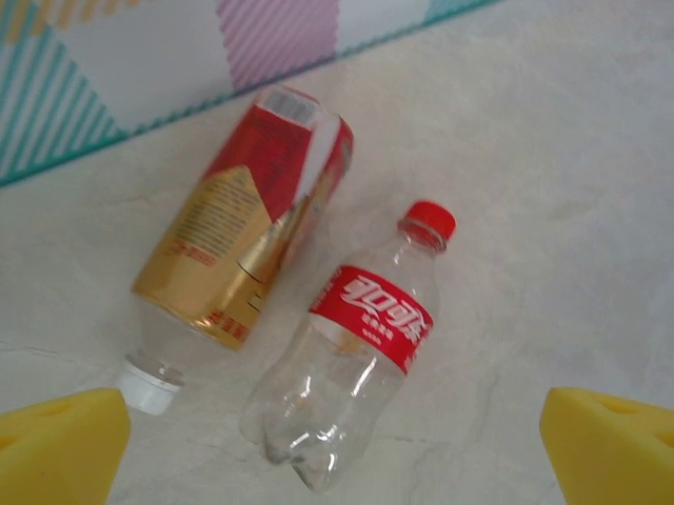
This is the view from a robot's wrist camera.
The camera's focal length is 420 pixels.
What is the length of the red-capped bottle seen at [353, 363] at its widest or tallest, whichever is longer?
A. 15.7 cm B. 35.1 cm C. 10.5 cm D. 23.5 cm
A
What's the grasp width for the red-capped bottle seen at [353, 363]?
A. 5.8 cm B. 1.5 cm C. 3.0 cm
A
From the camera, how far is the white-capped bottle seen at [243, 268]?
A. 19.9 cm B. 13.9 cm C. 28.4 cm D. 40.6 cm
A
Quick one: depth of the red-capped bottle seen at [353, 363]?
A. 12.6 cm B. 19.6 cm C. 30.3 cm
B
